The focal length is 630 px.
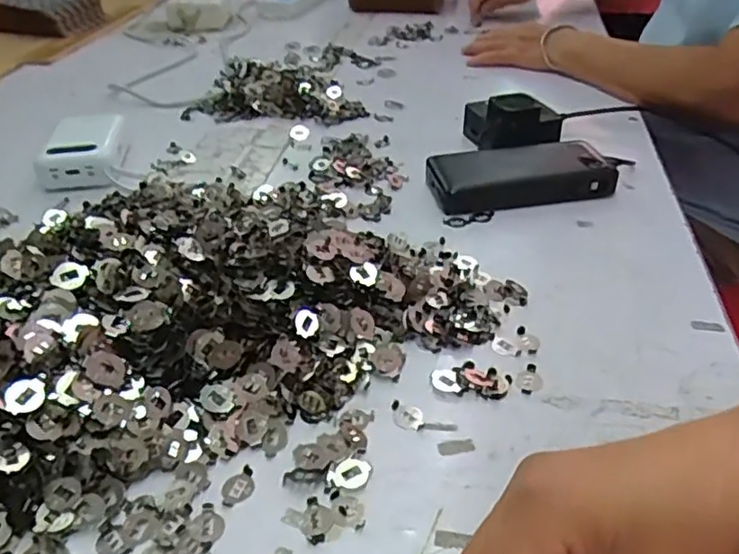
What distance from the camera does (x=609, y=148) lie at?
1.981ft

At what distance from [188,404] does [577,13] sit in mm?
1022

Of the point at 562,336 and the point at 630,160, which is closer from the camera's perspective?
the point at 562,336

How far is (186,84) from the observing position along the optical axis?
2.667ft

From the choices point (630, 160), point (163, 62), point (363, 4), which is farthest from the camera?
point (363, 4)

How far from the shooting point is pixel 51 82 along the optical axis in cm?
81.3

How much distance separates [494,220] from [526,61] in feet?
1.26

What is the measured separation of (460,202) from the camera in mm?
528

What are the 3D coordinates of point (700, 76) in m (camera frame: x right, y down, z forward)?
(0.342, -0.207, 0.647)

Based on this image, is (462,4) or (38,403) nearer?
(38,403)

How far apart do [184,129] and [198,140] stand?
0.03 m

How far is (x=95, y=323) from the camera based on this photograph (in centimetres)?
34.8

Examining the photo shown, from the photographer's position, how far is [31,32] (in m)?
0.97

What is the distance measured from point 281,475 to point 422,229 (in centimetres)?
25.4

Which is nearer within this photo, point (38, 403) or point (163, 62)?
point (38, 403)

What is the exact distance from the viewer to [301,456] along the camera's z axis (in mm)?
337

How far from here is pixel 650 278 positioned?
456 millimetres

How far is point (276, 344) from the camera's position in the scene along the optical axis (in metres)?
0.38

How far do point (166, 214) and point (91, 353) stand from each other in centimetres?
13.1

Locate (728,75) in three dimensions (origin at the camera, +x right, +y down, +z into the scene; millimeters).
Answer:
(365, -204, 637)

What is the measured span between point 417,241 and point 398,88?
32.7 cm

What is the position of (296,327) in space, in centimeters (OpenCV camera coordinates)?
(-4.4, 3.1, 38.2)

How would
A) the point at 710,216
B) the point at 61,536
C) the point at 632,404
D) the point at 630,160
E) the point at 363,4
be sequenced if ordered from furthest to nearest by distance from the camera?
the point at 363,4
the point at 710,216
the point at 630,160
the point at 632,404
the point at 61,536
